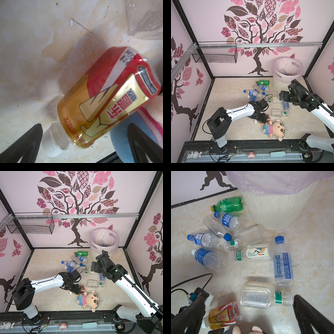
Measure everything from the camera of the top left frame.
<question>Quick sanity check: is the amber bottle at (107, 99) closer than 2cm to the end effector tips? True or false?</question>
<answer>False</answer>
<question>By how much, and which way, is the white cap at (50, 142) off to the side of the gripper, in centimetres? No need to be exact.</question>
<answer>It's 3cm left.</answer>
<question>The white cap at (50, 142) — depth, in centimetres? No need to be exact.</question>
<answer>I'd say 10cm.</answer>
<question>Q: Based on the wrist camera image, which vertical direction must the end effector shift to point directly at the white cap at (50, 142)?</question>
<answer>Move down in the image.</answer>
